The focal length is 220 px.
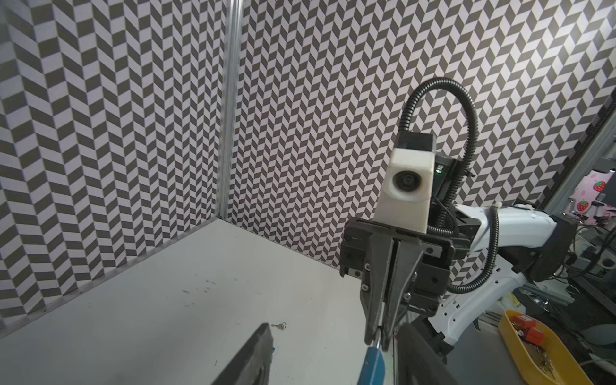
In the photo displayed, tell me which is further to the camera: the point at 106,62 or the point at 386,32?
the point at 386,32

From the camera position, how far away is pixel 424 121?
621 millimetres

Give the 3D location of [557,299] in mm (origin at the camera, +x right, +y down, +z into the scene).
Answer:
(1096, 393, 1046)

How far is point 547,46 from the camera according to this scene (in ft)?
1.681

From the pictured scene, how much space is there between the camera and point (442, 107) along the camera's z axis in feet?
1.967

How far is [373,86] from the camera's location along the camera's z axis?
0.620 m

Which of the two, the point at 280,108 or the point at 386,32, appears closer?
the point at 386,32

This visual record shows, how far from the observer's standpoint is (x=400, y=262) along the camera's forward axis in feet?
0.572

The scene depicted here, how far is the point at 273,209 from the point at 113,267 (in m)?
0.460

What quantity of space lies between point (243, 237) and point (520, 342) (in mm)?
908

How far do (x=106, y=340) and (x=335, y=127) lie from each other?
70.2 cm

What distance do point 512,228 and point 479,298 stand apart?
158mm

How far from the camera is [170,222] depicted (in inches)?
25.99

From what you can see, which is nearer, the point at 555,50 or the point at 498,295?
the point at 498,295

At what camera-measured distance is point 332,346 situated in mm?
522

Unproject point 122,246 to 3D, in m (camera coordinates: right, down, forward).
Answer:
(-0.533, 0.082, 0.543)

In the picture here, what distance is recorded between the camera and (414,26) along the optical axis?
0.553 m
